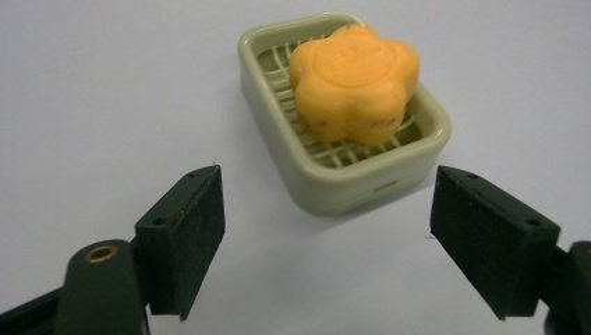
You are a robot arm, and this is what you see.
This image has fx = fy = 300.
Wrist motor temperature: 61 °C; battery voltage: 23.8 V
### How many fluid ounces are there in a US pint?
There are 16 US fluid ounces in a US pint.

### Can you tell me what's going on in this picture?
A pale green rectangular dish with a grid-like bottom sits on a plain, light surface, with an orange, flower-shaped object that looks like soap inside it. The two dark jaws of a gripper are open in the foreground, on either side of the view.

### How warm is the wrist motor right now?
61 °C

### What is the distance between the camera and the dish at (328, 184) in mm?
136 millimeters

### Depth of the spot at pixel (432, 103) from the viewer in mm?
157 millimeters

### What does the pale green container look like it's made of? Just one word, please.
Plastic

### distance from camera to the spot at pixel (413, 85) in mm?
150 millimeters

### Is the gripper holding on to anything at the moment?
No, nothing

